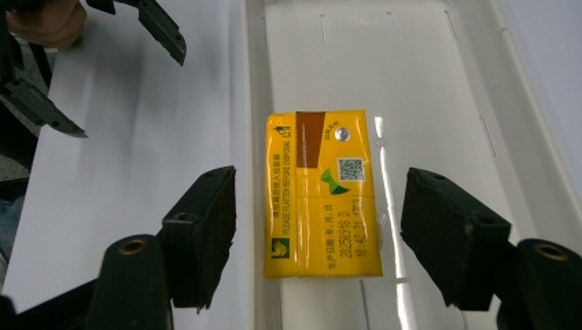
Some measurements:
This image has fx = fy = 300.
<question>The yellow juice carton — real length in millimeters? A rough figure will do. Number only.</question>
<answer>63</answer>
<question>How far does the yellow juice carton lie from the point of view of this shot in millimeters? A rough figure will do. Number only.</question>
<answer>109</answer>
<question>Tell me how wide the yellow juice carton is. Use millimeters. A rough figure will do. Number only.</question>
<answer>40</answer>
